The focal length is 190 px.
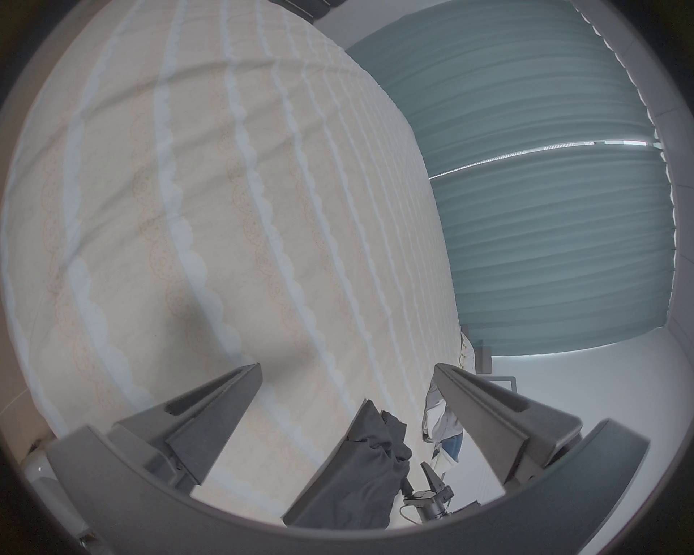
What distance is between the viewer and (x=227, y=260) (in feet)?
0.430

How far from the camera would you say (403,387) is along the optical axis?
356 mm

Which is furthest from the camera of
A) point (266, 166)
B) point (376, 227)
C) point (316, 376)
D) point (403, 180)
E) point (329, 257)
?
point (403, 180)

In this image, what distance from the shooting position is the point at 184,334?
0.325 feet

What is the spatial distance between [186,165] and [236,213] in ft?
0.189

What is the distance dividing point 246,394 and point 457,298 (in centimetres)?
177.7

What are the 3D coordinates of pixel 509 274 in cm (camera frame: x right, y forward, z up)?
(129.4, 119.4, 2.6)

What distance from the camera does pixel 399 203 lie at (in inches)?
17.95

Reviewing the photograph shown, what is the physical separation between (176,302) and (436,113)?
5.902ft

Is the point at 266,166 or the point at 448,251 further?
the point at 448,251

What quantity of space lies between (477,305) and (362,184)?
1636 mm

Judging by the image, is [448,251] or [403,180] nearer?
[403,180]

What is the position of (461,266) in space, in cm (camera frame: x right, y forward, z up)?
(95.1, 140.5, 9.2)

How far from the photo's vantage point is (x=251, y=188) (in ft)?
0.495

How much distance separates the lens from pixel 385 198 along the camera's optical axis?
0.384 metres

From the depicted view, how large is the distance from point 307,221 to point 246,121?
128mm

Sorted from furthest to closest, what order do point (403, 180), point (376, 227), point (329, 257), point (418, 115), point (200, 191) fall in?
point (418, 115) > point (403, 180) > point (376, 227) > point (329, 257) > point (200, 191)

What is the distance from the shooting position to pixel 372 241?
31.5cm

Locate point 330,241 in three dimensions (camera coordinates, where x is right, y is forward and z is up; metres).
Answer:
(-0.019, 0.230, 0.044)

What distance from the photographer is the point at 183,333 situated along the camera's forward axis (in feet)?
0.323

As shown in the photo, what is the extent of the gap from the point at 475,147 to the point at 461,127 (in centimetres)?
18.8

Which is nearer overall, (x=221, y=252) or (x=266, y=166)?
(x=221, y=252)

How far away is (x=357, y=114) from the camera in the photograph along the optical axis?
349 mm
